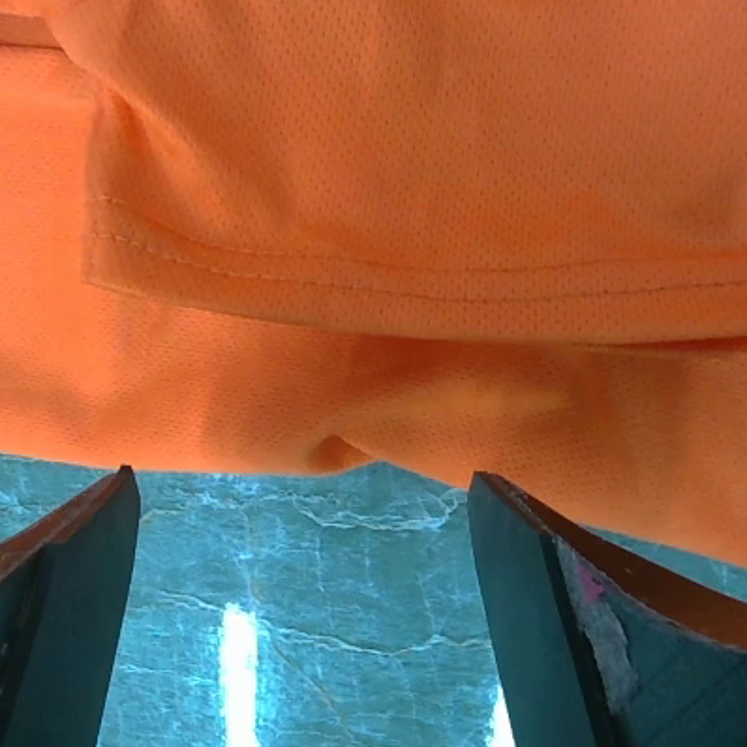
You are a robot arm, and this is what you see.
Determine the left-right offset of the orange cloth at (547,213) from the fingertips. 0.044 metres to the right.
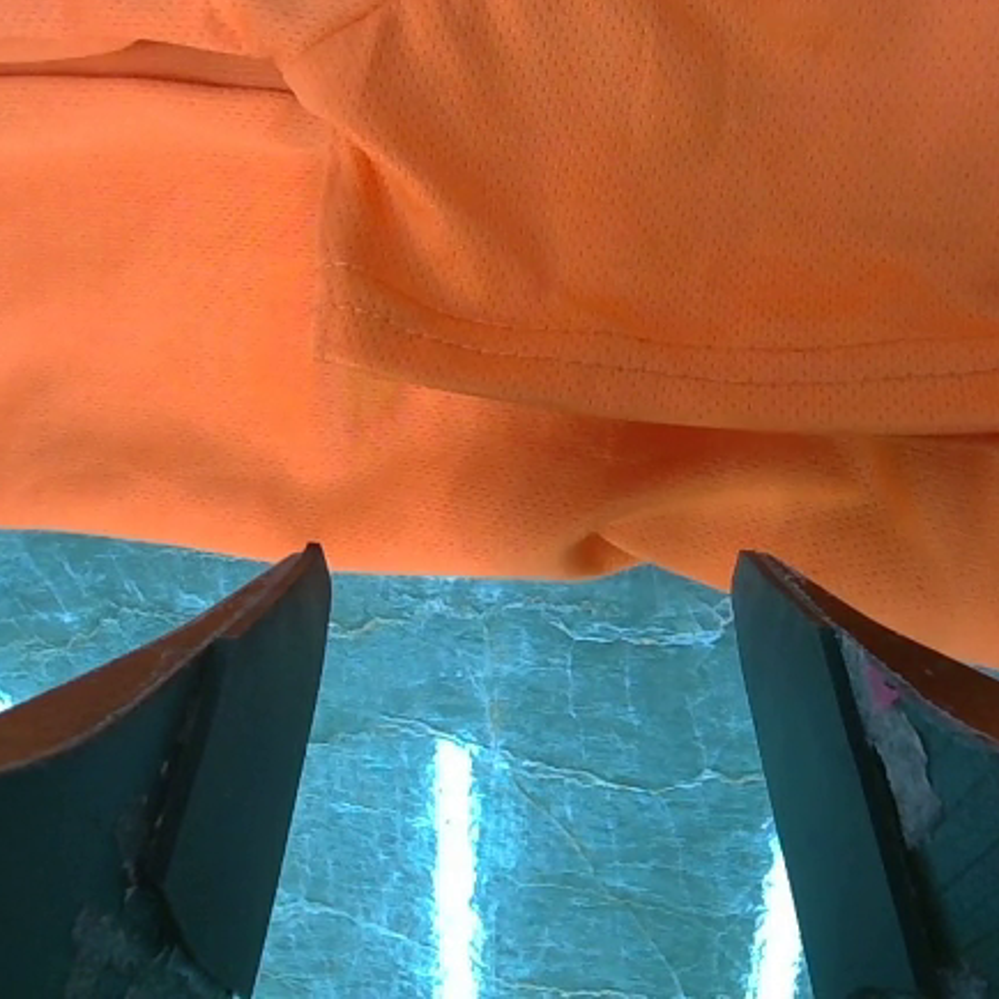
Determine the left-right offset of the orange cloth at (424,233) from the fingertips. 0.016 metres to the left.
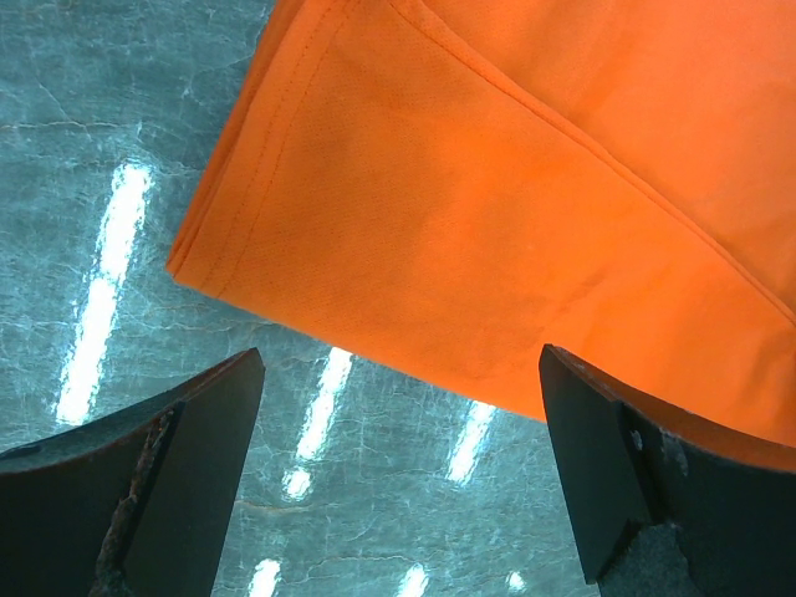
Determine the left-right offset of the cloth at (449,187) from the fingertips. 0.021 metres to the right.
